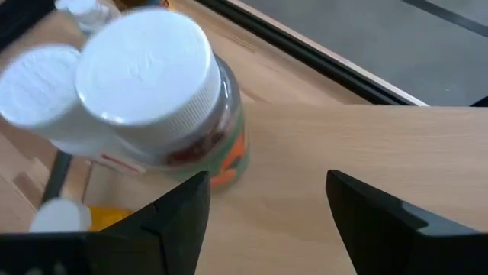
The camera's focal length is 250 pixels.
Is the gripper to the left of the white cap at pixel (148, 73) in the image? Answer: No
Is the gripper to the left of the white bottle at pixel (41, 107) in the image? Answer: No
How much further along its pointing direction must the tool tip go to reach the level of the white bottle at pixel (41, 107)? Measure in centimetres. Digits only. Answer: 1.0
